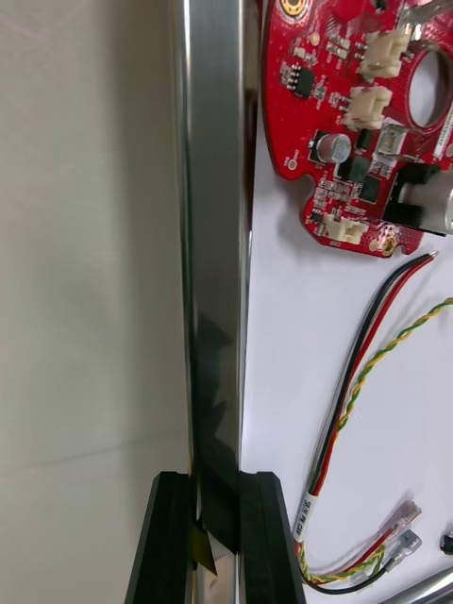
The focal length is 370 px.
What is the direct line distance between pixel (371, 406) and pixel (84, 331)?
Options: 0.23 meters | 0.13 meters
0.13 meters
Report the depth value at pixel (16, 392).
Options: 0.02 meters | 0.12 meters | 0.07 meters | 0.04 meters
0.12 meters
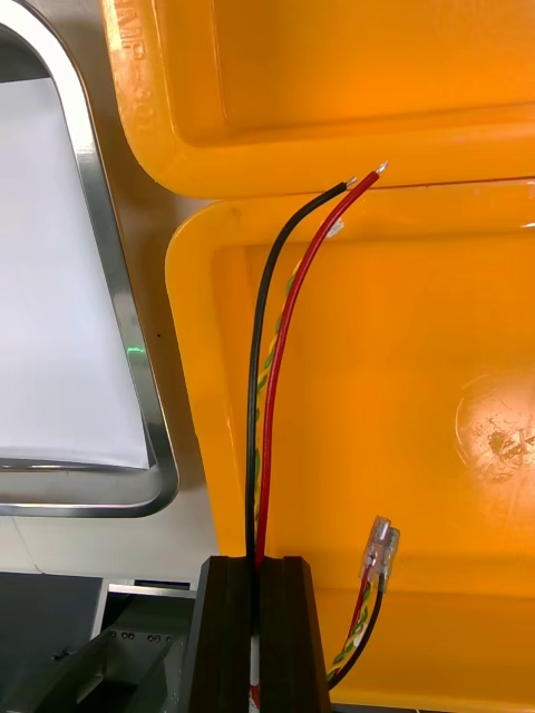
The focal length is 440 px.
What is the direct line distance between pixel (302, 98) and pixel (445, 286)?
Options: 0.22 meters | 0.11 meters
0.11 meters
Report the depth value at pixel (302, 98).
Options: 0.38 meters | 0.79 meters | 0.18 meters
0.18 meters
